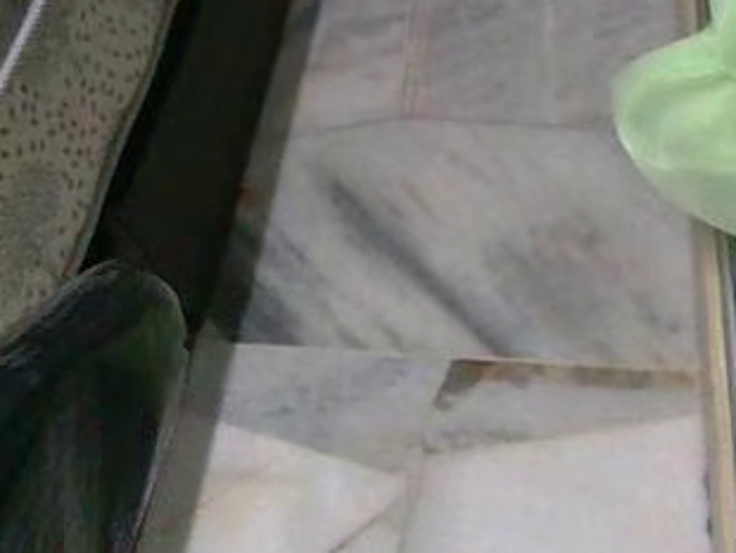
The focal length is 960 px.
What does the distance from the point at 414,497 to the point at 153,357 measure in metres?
0.729

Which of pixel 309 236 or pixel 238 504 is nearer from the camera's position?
pixel 238 504

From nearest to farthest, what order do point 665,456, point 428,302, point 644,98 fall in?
point 644,98 → point 665,456 → point 428,302

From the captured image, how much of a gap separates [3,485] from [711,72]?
2.075 ft

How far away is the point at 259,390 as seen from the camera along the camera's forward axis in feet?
2.898

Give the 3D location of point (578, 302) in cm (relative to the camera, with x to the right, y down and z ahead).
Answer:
(19.3, 2.4, 87.0)

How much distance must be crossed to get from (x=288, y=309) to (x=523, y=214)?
246mm

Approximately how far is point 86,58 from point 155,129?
0.376ft

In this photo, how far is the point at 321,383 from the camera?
87.4 cm

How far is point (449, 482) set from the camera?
0.800 metres

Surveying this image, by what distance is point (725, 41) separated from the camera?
0.594 metres

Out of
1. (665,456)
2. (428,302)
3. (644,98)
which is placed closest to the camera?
(644,98)

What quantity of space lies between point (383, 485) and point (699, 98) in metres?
0.401

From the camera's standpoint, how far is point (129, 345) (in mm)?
87

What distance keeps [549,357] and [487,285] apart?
0.310ft

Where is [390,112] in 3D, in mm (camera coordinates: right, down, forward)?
(26, -178, 1046)

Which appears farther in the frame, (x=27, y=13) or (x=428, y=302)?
(x=428, y=302)

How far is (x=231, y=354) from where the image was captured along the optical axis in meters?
0.911

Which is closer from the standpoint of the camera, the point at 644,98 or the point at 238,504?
the point at 644,98

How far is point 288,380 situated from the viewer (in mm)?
883

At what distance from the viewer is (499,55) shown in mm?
1064

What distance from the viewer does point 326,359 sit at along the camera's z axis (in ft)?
2.912

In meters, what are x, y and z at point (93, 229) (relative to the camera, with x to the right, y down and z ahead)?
(-0.211, -0.036, 0.754)
